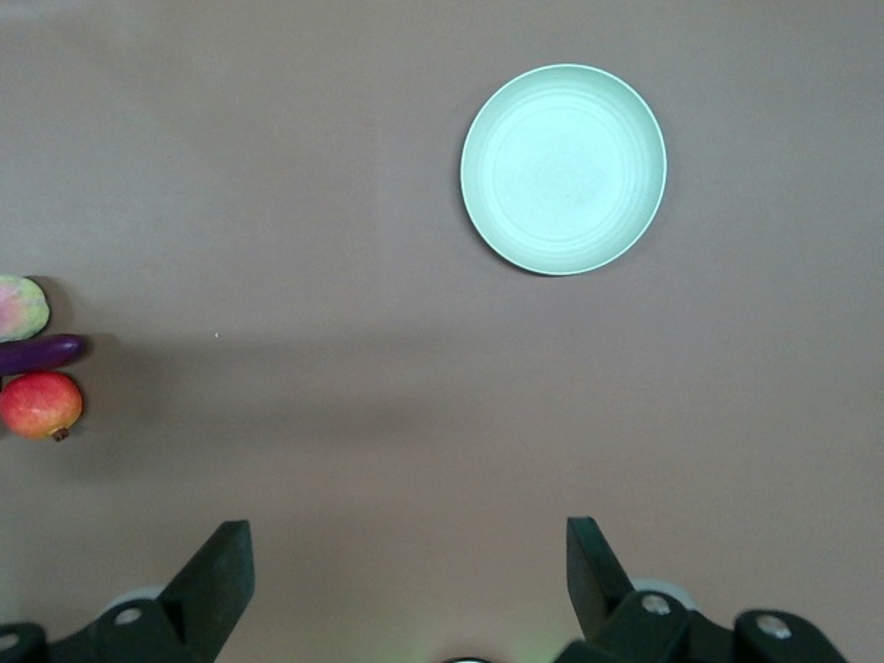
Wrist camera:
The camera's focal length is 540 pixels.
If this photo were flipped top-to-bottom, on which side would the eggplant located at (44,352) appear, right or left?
Left
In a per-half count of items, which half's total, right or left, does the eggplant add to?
Left
